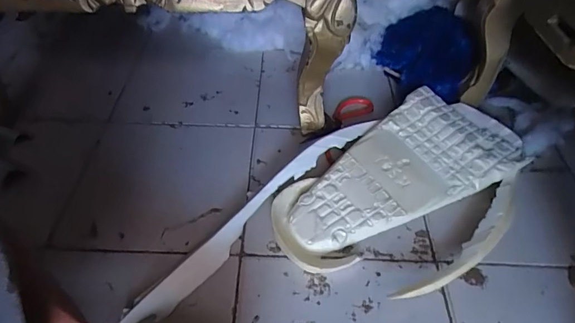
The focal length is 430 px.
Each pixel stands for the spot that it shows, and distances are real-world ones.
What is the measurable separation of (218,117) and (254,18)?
0.917 ft

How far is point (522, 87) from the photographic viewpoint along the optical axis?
93.7cm

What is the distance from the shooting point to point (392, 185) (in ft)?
2.36

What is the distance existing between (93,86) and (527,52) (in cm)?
91.2

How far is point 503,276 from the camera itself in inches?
25.34

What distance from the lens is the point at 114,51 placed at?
1010 mm

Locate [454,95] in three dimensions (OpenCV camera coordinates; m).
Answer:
(0.354, -0.140, 0.903)

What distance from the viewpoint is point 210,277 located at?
620 millimetres

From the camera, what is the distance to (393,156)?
0.75 m

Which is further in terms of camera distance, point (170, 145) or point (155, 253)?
point (170, 145)

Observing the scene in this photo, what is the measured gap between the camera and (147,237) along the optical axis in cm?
67.0

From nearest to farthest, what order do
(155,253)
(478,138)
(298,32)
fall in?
1. (155,253)
2. (478,138)
3. (298,32)

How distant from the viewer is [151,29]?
3.538 feet

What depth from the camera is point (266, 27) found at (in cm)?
98.7

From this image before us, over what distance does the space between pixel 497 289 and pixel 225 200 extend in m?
0.44

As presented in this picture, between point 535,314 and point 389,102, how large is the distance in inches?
18.79

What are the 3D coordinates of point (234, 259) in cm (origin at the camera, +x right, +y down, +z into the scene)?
(-8.0, 14.9, 64.6)

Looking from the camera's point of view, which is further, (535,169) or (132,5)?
(535,169)

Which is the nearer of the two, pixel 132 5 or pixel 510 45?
pixel 132 5

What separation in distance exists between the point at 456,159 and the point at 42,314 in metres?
0.65

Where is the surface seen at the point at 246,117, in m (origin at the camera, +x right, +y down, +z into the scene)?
(-0.083, -0.089, 0.867)

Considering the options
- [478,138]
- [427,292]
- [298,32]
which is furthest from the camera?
[298,32]
